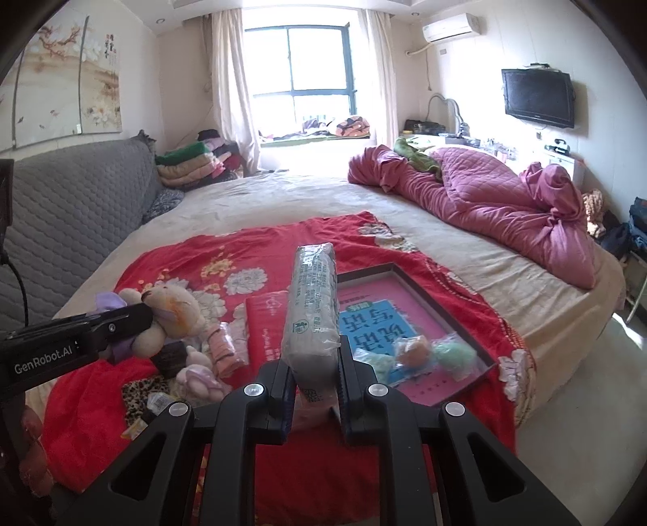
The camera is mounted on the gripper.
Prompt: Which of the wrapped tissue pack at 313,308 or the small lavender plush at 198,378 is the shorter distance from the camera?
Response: wrapped tissue pack

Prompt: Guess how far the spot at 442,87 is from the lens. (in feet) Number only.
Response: 7.3

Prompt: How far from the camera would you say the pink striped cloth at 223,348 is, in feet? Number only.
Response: 1.2

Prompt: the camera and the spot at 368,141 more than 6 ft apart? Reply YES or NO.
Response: YES

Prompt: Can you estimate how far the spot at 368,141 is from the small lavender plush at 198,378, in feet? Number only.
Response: 10.9

